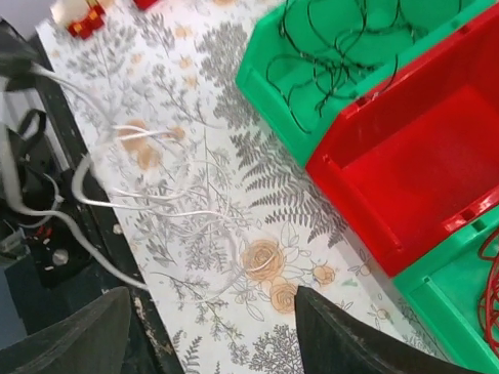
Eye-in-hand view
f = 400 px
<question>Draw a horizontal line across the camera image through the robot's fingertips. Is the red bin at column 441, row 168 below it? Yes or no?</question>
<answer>No.</answer>
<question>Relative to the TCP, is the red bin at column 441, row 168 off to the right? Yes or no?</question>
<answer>Yes.</answer>
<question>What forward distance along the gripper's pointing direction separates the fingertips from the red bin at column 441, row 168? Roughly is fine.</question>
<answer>~8 inches.</answer>
